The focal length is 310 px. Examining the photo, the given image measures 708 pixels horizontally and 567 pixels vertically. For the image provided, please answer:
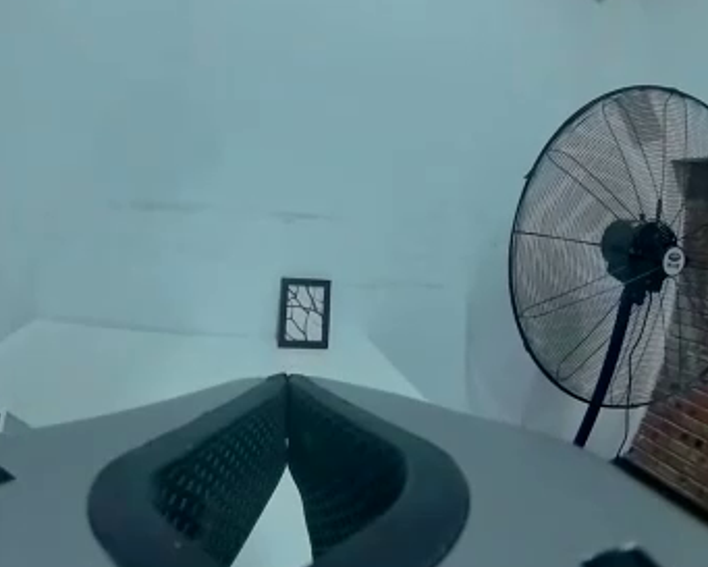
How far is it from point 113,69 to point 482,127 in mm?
930

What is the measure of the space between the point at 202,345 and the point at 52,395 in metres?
0.301

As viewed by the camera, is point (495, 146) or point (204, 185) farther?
point (495, 146)

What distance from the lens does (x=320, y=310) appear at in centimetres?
69.8

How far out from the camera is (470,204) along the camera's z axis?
0.808 meters

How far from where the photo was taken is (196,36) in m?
0.485

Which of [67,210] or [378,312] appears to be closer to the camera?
[67,210]

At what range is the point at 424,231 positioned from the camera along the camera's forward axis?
2.547 ft

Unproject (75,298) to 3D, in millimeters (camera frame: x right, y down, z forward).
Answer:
(-597, 57, 526)

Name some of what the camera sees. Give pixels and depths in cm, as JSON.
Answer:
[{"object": "table", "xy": [106, 370], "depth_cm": 43.5}]

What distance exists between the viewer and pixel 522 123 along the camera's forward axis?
0.822 m

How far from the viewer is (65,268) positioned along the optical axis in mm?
505

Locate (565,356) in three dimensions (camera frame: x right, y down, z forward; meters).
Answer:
(0.530, 0.193, 0.746)

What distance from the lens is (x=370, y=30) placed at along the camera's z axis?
613 millimetres

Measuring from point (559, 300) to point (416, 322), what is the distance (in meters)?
0.354

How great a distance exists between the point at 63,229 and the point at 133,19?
1.650 ft

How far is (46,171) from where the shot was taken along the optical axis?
1.444ft

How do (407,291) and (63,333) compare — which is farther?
(407,291)
